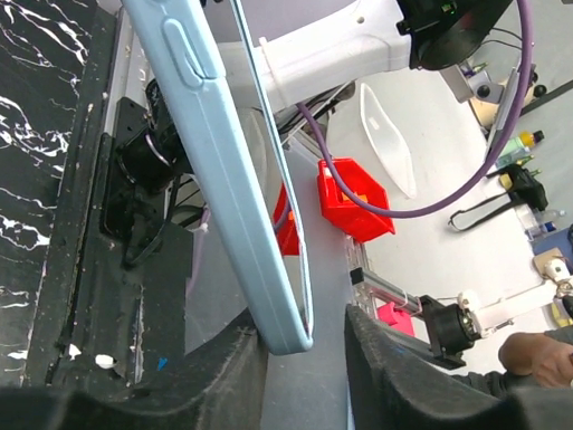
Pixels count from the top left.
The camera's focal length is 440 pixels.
- Does the light blue case near x=166, y=15 lie on the left-hand or right-hand side of the gripper?
- Looks like left.
